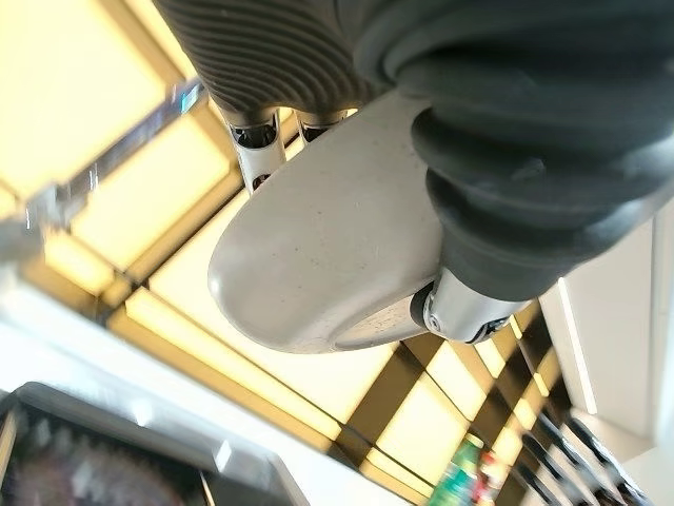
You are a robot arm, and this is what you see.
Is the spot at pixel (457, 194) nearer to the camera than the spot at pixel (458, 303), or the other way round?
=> The spot at pixel (457, 194)
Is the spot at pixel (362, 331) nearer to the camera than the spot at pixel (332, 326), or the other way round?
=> The spot at pixel (332, 326)
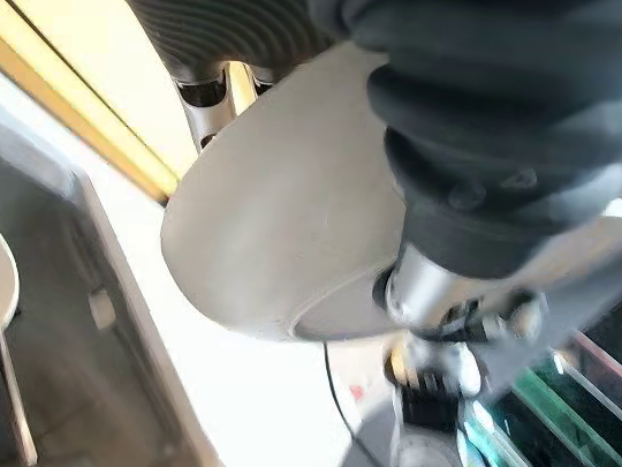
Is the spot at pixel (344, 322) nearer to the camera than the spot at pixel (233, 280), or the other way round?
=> The spot at pixel (233, 280)
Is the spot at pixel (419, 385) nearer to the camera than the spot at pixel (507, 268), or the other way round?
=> The spot at pixel (507, 268)
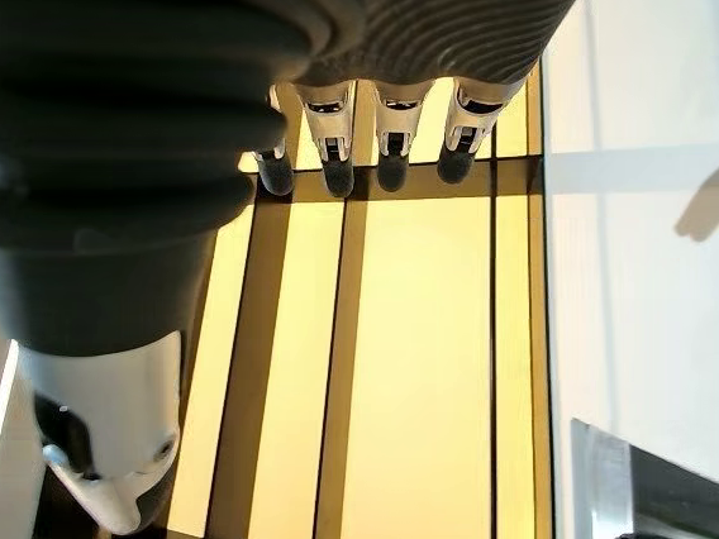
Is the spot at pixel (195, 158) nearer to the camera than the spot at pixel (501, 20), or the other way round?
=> The spot at pixel (195, 158)
